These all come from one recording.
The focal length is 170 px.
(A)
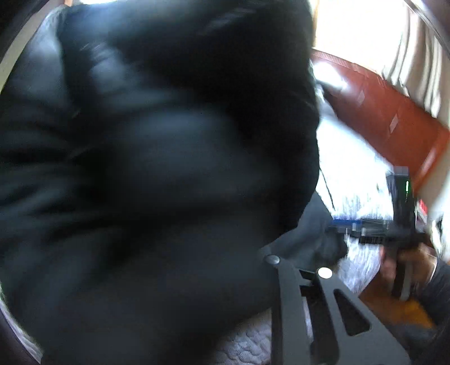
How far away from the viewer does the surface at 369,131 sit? 91.5 cm
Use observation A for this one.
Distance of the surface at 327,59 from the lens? 110.8 cm
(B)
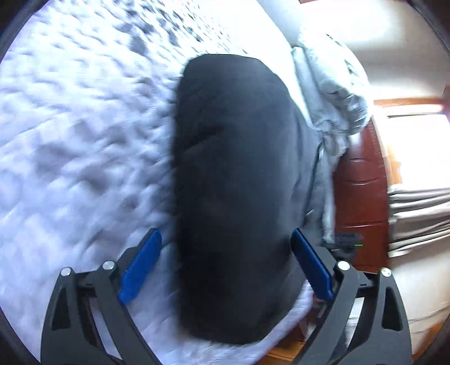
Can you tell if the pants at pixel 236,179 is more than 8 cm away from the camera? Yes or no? Yes
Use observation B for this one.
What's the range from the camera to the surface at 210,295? 10.9 cm
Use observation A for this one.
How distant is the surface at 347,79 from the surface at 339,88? 12.5 cm
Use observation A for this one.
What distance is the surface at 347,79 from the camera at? 99.3 cm
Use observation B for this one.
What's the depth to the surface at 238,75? 11.7 cm
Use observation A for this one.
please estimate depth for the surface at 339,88 106.9 cm
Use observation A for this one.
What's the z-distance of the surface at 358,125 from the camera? 98.7 cm
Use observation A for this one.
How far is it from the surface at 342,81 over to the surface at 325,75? 18.8 cm
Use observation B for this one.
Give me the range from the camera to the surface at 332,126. 94.1 cm
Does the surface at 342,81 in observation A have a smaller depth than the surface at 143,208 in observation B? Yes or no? No
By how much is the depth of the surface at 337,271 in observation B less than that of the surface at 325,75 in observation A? 108.7 cm
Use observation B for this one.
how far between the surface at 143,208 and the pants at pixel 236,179 7.3 cm
